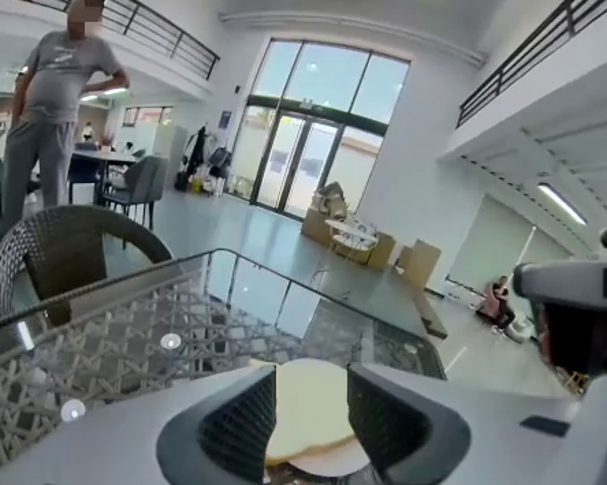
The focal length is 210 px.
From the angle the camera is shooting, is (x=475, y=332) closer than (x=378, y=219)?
Yes

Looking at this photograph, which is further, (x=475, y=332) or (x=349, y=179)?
(x=349, y=179)

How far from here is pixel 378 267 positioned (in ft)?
11.507

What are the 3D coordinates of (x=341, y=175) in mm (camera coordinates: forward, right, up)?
(4394, 809, 1466)

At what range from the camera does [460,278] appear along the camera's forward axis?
3756 millimetres

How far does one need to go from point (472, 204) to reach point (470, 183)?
1.358ft

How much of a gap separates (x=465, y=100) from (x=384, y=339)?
5.150m

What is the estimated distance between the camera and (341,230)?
171.1 centimetres

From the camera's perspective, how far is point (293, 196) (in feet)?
15.643

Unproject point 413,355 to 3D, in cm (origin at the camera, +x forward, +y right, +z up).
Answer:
(37.6, 24.2, -24.3)

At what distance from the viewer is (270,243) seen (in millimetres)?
3017

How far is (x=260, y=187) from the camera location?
4964 millimetres

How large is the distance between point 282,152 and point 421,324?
440.9 centimetres

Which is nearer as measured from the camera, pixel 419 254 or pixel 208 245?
pixel 208 245

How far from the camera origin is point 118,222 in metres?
0.569

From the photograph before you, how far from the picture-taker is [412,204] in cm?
388.7

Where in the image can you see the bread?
[311,413]

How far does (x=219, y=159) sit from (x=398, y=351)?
491.9 cm
